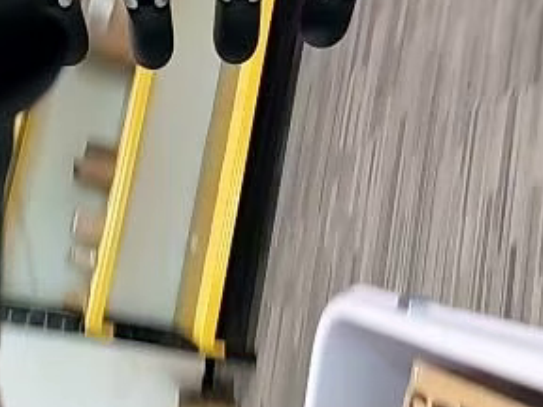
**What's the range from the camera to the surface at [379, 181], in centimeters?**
112

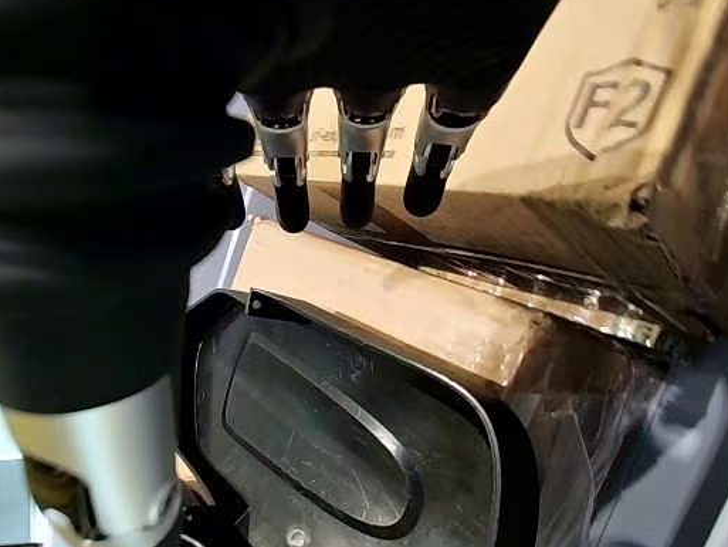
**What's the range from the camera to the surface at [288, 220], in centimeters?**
17

